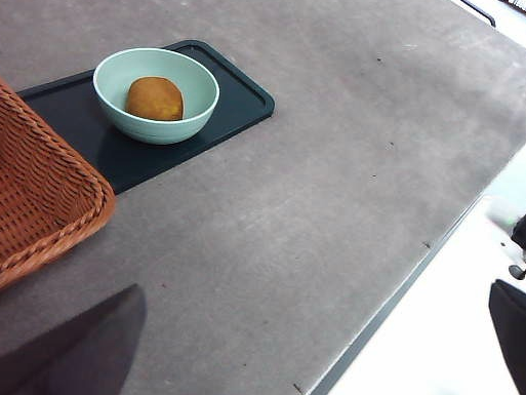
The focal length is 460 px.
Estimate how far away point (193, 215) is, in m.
0.456
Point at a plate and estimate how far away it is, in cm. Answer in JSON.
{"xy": [241, 101], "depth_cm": 58.6}
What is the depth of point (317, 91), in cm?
65.4
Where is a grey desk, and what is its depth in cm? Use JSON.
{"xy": [322, 194], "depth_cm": 52.5}
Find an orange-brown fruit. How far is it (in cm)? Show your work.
Position in the image: (154, 99)
Edge pixels: (126, 99), (181, 99)
Size in the image = 181 - 126 = 55 px
Real size ≈ 5.4 cm
Distance = focal length · real size / size in the image = 460 · 5.4 / 55 = 45.2 cm
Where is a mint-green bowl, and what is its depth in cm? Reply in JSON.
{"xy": [189, 121], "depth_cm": 46.5}
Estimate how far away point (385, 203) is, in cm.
54.5
